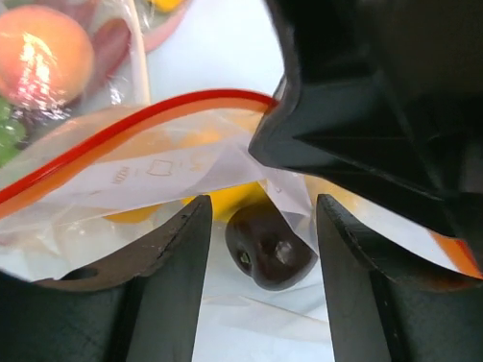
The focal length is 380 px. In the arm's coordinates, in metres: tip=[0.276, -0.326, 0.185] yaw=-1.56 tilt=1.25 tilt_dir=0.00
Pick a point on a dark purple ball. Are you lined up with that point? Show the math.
Dark purple ball: pixel (269, 249)
Spot straight below the gripper: (257, 248)
Error right in the picture ≈ 0.008 m
Error up in the picture ≈ 0.000 m
Picture right, in the arm's axes = (cos(yaw), sin(yaw)) = (cos(-1.56), sin(-1.56)) = (0.011, -1.000)
Picture up, in the arm's axes = (-sin(yaw), cos(yaw)) = (1.000, 0.011)
Move = error right × picture right + error up × picture up = 0.008 × (0.011, -1.000) + 0.000 × (1.000, 0.011) = (0.000, -0.008) m
Target = tip + move = (0.276, -0.326) + (0.000, -0.008) = (0.276, -0.334) m
Length of the move = √(0.000² + (-0.008)²) = 0.008 m
Lined up (within 0.02 m)? 0.008 < 0.02, so yes
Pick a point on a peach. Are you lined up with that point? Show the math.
Peach: pixel (39, 53)
Spot straight below the gripper: (257, 248)
Error right in the picture ≈ -0.160 m
Error up in the picture ≈ 0.133 m
Picture right, in the arm's axes = (cos(yaw), sin(yaw)) = (cos(-1.56), sin(-1.56)) = (0.011, -1.000)
Picture up, in the arm's axes = (-sin(yaw), cos(yaw)) = (1.000, 0.011)
Move = error right × picture right + error up × picture up = -0.160 × (0.011, -1.000) + 0.133 × (1.000, 0.011) = (0.131, 0.161) m
Target = tip + move = (0.276, -0.326) + (0.131, 0.161) = (0.407, -0.165) m
Length of the move = √(0.131² + 0.161²) = 0.208 m
Lined up (within 0.02 m)? 0.208 ≥ 0.02, so no
